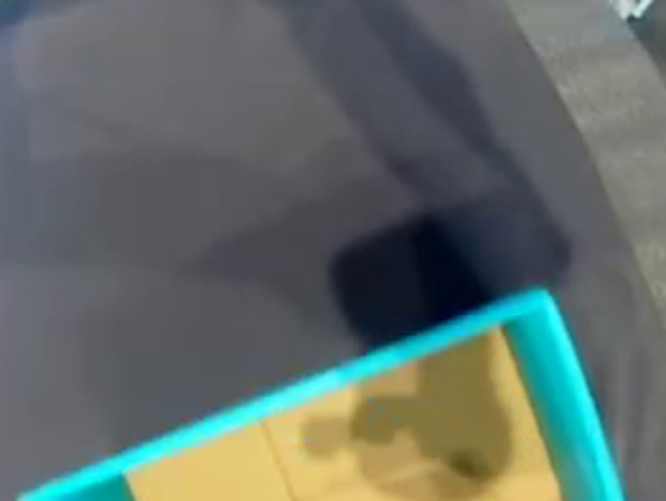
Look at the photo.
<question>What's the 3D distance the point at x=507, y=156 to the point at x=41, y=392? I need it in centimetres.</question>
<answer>48.3</answer>
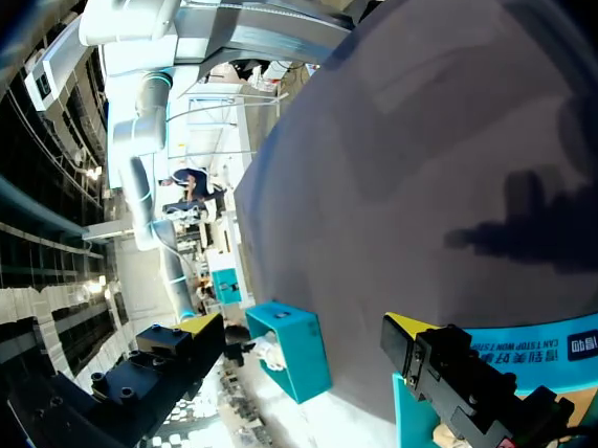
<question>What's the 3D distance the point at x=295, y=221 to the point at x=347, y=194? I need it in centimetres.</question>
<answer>24.3</answer>
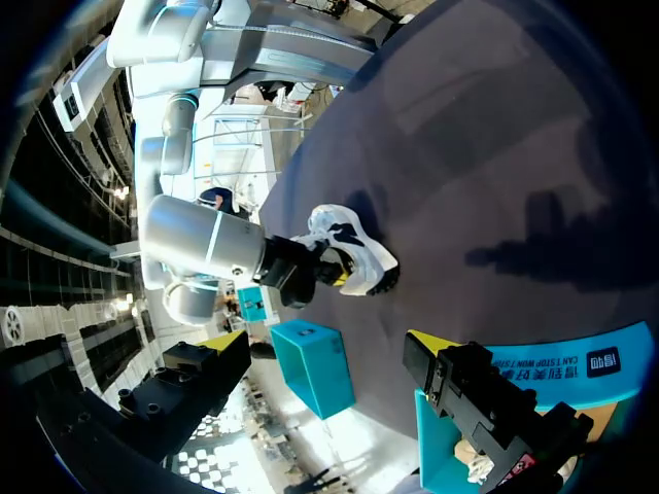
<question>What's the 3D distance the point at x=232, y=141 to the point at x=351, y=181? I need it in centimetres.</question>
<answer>358.7</answer>
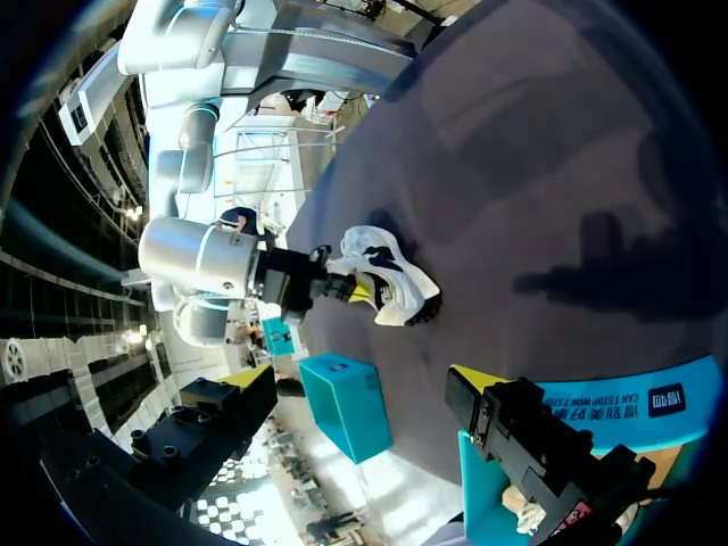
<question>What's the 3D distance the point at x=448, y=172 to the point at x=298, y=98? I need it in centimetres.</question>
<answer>231.6</answer>
